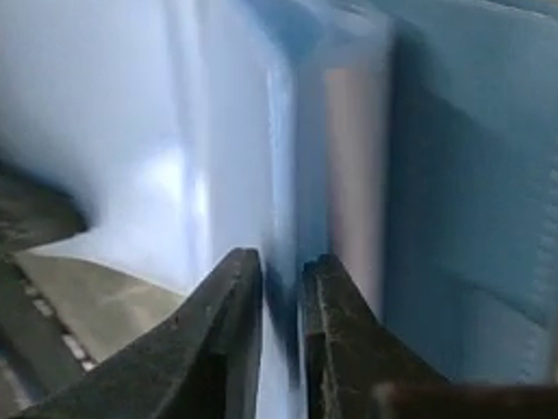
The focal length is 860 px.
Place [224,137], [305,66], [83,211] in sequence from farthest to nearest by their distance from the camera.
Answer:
[83,211]
[224,137]
[305,66]

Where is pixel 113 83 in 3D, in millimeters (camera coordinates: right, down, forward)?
(-38, -29, 196)

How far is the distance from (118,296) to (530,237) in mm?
166

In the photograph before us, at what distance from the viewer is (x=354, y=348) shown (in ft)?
0.318

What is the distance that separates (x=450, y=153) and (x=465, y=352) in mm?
41

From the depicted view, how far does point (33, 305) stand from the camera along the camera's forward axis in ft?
1.114

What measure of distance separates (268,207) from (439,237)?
0.036 m

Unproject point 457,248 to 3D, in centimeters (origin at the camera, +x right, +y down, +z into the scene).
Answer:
(3.3, 0.7, 15.7)

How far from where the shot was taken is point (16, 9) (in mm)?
194

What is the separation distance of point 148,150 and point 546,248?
9.9 cm

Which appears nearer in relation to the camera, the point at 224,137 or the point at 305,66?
the point at 305,66

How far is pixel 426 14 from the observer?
0.143 m

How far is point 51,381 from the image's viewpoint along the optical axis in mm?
352

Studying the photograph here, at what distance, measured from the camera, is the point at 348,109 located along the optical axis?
13.8 centimetres

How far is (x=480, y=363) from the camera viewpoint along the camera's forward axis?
16.3 cm

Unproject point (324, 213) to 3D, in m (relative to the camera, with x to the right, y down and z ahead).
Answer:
(0.008, 0.001, 0.142)

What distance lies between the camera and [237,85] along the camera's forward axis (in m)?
0.154

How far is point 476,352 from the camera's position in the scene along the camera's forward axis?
0.533 feet

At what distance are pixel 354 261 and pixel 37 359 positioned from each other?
0.235m

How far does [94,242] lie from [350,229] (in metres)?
0.101

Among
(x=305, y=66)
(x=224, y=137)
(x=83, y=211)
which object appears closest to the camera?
(x=305, y=66)
